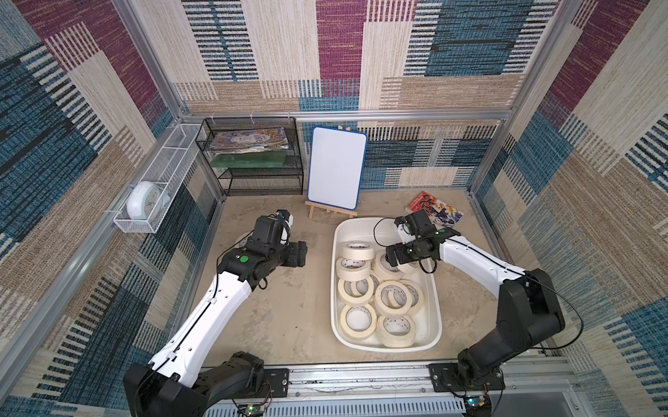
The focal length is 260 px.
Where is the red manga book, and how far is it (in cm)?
(444, 215), 112.1 cm
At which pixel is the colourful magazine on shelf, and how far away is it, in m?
(241, 139), 0.870 m
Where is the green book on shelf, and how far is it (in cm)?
(276, 159), 102.0 cm
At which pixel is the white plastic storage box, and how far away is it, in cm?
(375, 305), 83.8 cm
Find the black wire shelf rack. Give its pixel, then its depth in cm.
(249, 156), 102.1 cm
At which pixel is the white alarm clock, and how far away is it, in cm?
(145, 199), 63.7 cm
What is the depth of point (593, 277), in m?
0.689
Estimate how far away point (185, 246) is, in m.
0.993
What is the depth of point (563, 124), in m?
0.772
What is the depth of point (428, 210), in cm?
114.4
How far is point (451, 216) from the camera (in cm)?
111.7
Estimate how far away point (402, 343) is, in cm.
75.7
